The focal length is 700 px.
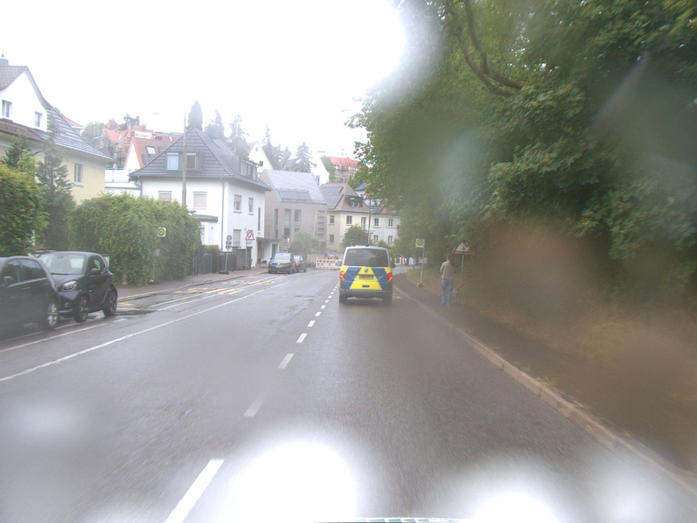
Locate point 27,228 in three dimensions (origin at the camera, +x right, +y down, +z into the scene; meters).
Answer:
(-9.18, -0.91, 20.37)

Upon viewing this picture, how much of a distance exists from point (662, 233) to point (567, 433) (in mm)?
5804

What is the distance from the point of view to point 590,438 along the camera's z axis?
6.33m

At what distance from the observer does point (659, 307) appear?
471 inches

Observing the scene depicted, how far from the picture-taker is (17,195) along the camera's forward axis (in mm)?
19562

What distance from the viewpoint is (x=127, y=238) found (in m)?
30.9

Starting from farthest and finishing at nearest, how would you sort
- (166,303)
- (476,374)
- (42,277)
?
(166,303) → (42,277) → (476,374)

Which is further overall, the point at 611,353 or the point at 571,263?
the point at 571,263

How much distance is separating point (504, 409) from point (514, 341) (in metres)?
5.18

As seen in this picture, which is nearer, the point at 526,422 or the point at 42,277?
the point at 526,422

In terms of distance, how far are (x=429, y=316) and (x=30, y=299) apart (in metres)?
10.6

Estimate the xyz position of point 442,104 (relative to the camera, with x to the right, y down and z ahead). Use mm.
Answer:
(4463, -7058, 33156)

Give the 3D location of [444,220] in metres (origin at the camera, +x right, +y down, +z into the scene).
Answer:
(4.82, -1.93, 35.00)

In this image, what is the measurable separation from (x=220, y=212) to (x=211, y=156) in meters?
4.90

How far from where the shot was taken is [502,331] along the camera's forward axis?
14.3 m

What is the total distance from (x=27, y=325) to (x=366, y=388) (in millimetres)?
7813

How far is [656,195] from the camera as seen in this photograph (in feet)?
37.8

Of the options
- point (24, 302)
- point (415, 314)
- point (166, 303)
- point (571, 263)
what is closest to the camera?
point (24, 302)

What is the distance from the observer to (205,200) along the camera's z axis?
6051 cm

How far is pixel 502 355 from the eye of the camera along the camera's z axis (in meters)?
10.6

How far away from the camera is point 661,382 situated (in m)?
8.26

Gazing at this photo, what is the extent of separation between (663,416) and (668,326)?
528 centimetres

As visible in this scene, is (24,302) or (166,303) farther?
(166,303)
